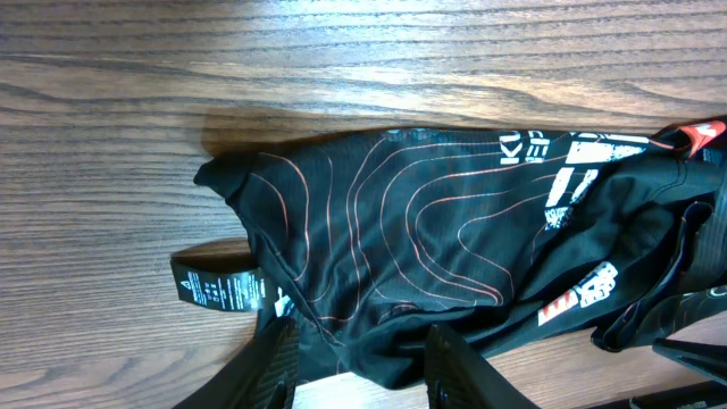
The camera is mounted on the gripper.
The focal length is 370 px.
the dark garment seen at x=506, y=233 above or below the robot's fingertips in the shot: above
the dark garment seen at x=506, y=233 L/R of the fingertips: right
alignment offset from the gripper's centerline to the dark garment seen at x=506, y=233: 7.9 cm to the right / 3.1 cm down
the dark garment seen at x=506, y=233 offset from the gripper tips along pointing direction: 10.5 cm
